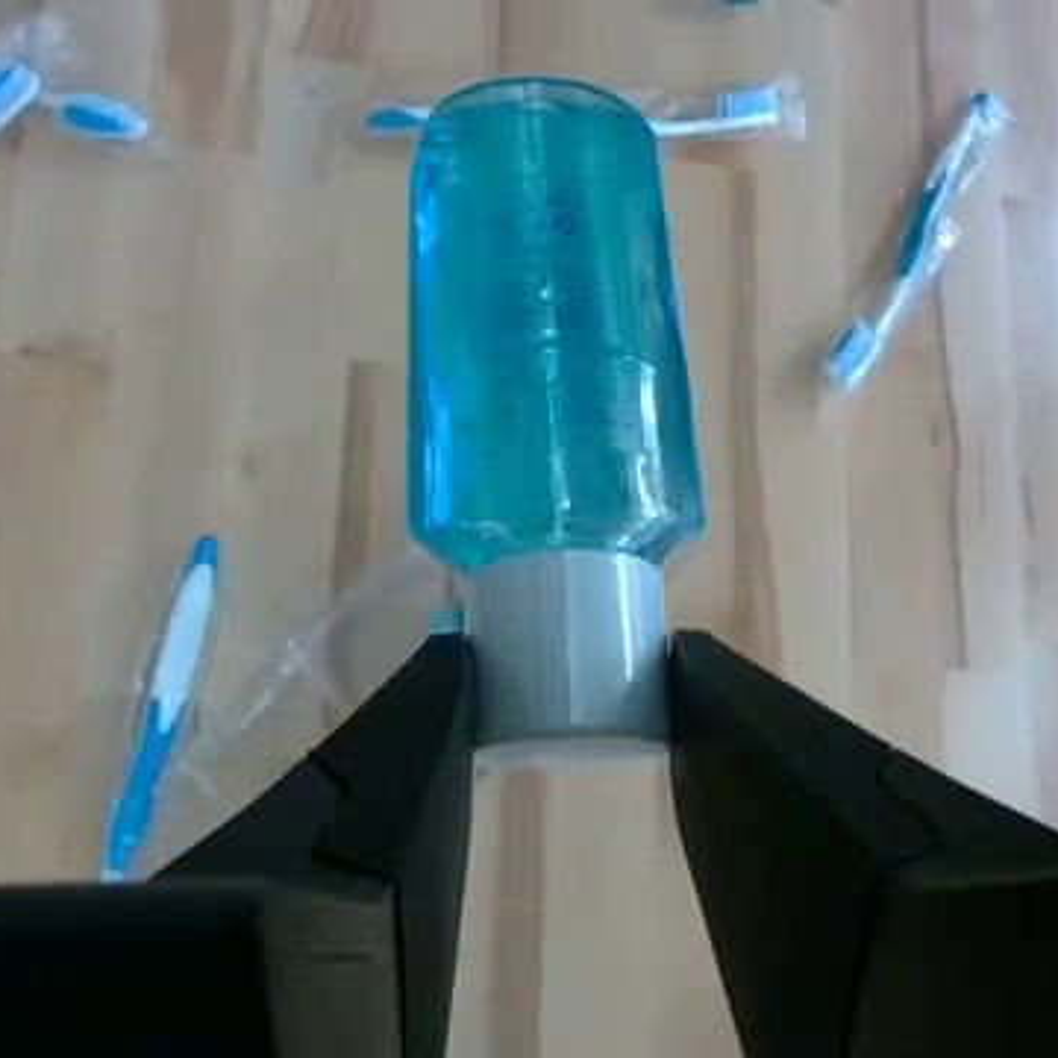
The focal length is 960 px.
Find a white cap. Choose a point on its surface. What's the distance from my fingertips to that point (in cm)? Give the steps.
Where the fingertips would meet: pixel (587, 684), depth ≈ 10.9 cm
White cap: pixel (562, 603), depth ≈ 10.2 cm
Ahead = object depth − fingertip depth = 10.2 − 10.9 = -0.7 cm
Right of the fingertips ≈ -0.3 cm
Down from the fingertips ≈ -1.0 cm
Total distance = √(ahead² + right² + down²) = √((-0.7)² + (-0.3)² + (-1.0)²) = 1.3 cm
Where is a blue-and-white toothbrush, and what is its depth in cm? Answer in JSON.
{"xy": [195, 592], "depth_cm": 35.1}
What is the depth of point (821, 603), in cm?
40.8
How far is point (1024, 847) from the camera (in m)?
0.061
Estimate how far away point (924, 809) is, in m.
0.066
